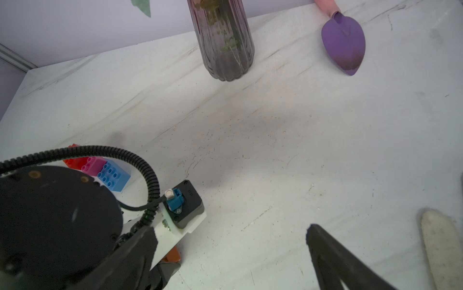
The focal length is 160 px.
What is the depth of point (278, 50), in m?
0.327
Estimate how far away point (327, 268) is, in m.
0.080
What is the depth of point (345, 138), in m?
0.244
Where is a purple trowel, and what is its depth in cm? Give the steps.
Pixel: (343, 47)
Opposite edges: (322, 39), (363, 32)
Span in pixels = √((363 − 322)² + (39 − 32)²) = 42 px
Real span ≈ 7.0 cm
Distance from the camera = focal length × real span ÷ span in pixels = 160 × 7.0 ÷ 42 = 26.7 cm
